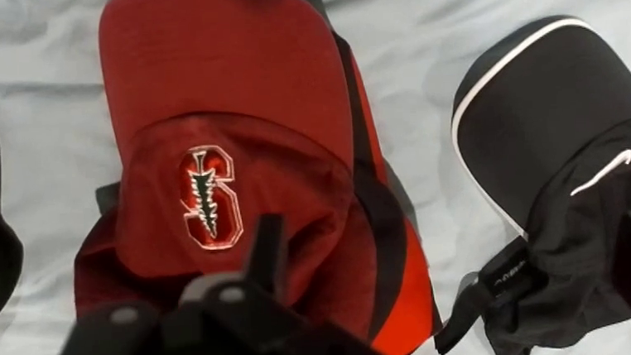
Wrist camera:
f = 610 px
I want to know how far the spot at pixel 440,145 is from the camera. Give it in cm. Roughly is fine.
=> 42 centimetres
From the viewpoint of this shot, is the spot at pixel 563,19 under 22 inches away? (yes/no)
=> yes
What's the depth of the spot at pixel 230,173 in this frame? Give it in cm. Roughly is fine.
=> 32 centimetres
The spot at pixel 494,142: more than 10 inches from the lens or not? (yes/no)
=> yes
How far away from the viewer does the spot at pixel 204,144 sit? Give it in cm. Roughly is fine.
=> 32 centimetres
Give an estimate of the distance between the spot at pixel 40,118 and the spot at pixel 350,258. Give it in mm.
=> 216 millimetres
